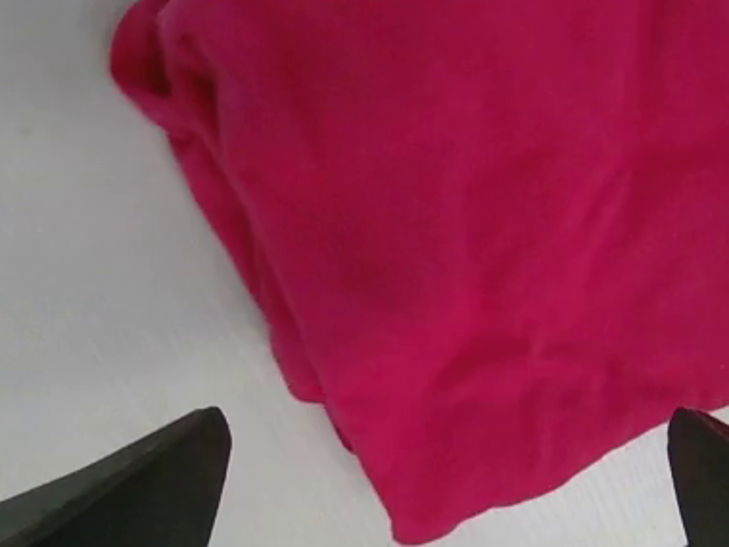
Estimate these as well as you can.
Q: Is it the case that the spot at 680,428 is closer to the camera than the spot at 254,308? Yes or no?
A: yes
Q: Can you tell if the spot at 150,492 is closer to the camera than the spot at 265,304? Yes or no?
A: yes
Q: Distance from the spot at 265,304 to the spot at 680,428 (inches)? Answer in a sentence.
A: The Euclidean distance from the spot at 680,428 to the spot at 265,304 measures 5.7 inches.
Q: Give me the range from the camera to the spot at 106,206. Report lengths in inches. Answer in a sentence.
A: Seen from the camera, the spot at 106,206 lies at a depth of 10.0 inches.
